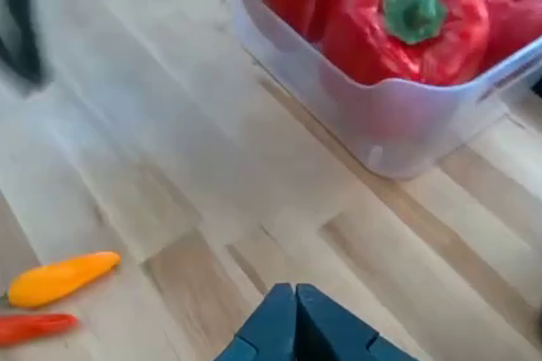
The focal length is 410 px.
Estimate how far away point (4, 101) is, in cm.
28.8
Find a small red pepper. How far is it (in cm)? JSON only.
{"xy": [0, 331], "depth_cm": 20.7}
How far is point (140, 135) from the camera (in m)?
0.270
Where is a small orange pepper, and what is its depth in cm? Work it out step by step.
Location: (47, 282)
Edges: (58, 263), (68, 293)
Apparent span = sqrt((68 - 58)**2 + (293 - 263)**2) = 32 px
True span ~ 1.7 cm
Distance = focal length * true span / apparent span = 410 * 1.7 / 32 = 21.8 cm
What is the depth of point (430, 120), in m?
0.196
